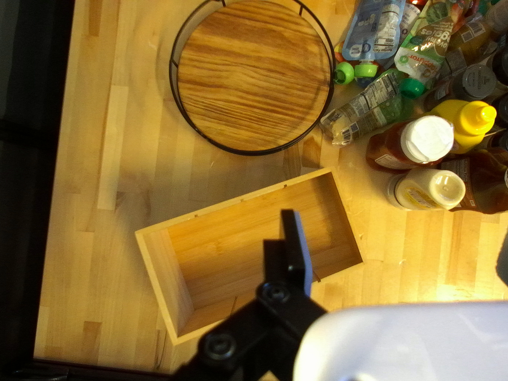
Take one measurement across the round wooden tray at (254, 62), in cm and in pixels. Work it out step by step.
Physical size ≈ 22.8 cm
Opposite edges: (193, 31), (314, 123)
Apparent size = √((314 - 193)² + (123 - 31)²) = 152 px
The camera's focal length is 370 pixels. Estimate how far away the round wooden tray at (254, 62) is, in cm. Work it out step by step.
Depth = focal length × physical size / apparent size = 370 × 22.8 / 152 = 55.5 cm
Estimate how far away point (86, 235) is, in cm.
57.8
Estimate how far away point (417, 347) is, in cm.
7.1
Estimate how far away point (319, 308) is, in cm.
10.0
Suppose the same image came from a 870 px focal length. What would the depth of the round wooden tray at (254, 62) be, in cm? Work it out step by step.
Depth = focal length × physical size / apparent size = 870 × 22.8 / 152 = 130.5 cm
